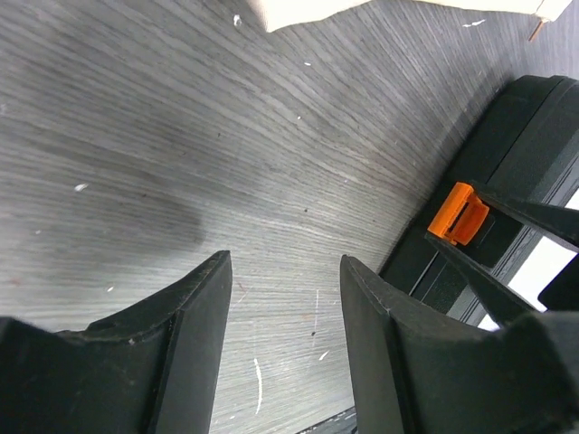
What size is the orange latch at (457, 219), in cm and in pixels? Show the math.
Physical size ≈ 3.5 cm
Edge pixels: (446, 239), (475, 193)
Size in pixels = √((475 − 446)² + (239 − 193)²) = 54 px
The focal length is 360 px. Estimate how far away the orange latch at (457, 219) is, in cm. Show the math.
Depth = focal length × physical size ÷ size in pixels = 360 × 3.5 ÷ 54 = 23.3 cm
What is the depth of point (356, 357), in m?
0.108
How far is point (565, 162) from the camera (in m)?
0.242
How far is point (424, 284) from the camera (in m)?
0.276
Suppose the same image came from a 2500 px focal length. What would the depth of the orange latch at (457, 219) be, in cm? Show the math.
Depth = focal length × physical size ÷ size in pixels = 2500 × 3.5 ÷ 54 = 162.0 cm
